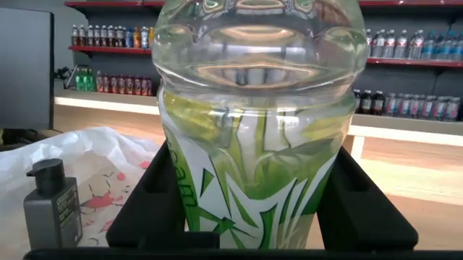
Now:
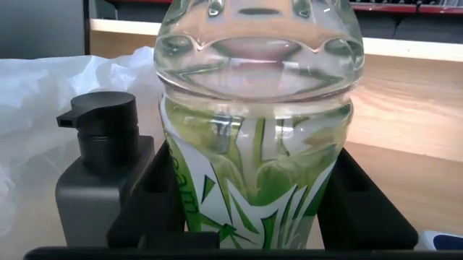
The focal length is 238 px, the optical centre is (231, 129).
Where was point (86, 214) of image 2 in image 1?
[33, 212]
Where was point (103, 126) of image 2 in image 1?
[43, 174]
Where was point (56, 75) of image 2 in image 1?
[25, 154]
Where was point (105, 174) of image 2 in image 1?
[43, 195]
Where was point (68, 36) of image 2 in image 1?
[41, 109]
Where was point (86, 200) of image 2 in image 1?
[33, 206]
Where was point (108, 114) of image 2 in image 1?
[46, 169]
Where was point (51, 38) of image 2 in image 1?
[29, 111]
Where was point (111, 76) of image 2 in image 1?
[51, 151]
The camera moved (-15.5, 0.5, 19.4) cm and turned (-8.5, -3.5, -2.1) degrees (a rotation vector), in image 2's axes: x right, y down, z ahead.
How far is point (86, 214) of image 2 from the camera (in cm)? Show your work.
Same point in image 1: (33, 212)
Lens distortion: small
Corrected for the turn = (33, 212) rotated by (8.5, 3.5, 2.1) degrees = (61, 165)
Shift in y = 165 − 214 = -49 px
Pixels from centre = 165 − 129 = 36 px
Depth = (focal length × move down − pixels from centre × move ahead) ÷ shift = (238 × 0.5 − 36 × 19.4) ÷ (-49) = (119 − 698.4) ÷ (-49) = -579.4 ÷ (-49) = 11.8 cm
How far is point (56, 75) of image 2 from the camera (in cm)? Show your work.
Same point in image 1: (25, 154)
Lens distortion: small
Corrected for the turn = (25, 154) rotated by (8.5, 3.5, 2.1) degrees = (49, 111)
Shift in y = 111 − 75 = 36 px
Pixels from centre = 111 − 129 = -18 px
Depth = (focal length × move down − pixels from centre × move ahead) ÷ shift = (238 × 0.5 − (-18) × 19.4) ÷ 36 = (119 − (-349.2)) ÷ 36 = 468.2 ÷ 36 = 13.0 cm
